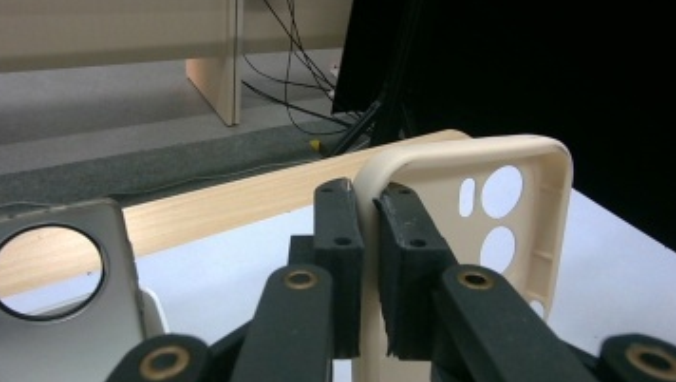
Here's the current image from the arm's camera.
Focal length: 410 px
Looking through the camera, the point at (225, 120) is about 187.9 cm away.
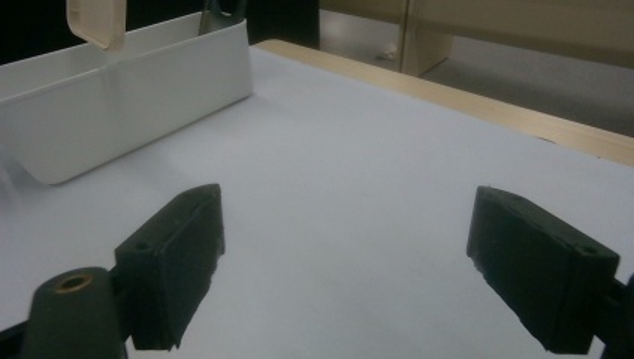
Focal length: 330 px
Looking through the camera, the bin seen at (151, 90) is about 34.0 cm away.
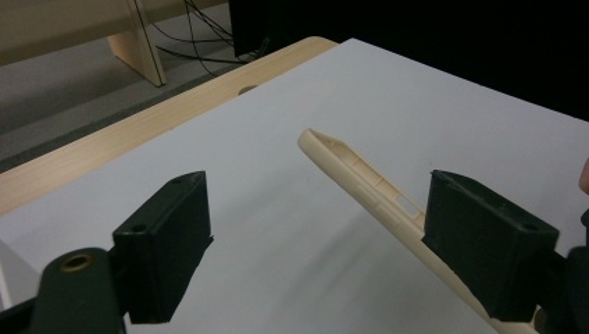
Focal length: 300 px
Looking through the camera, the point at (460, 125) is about 40.2 cm away.
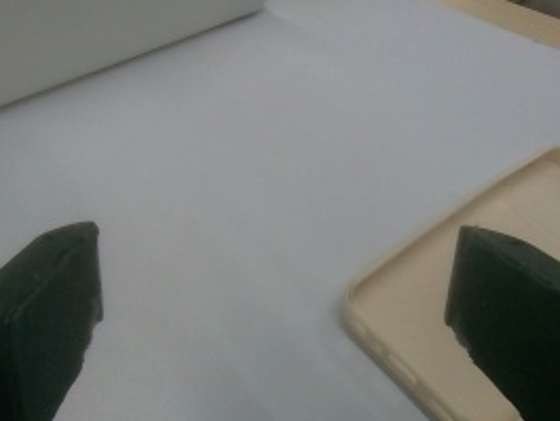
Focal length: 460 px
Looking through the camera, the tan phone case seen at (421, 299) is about 21.1 cm away.
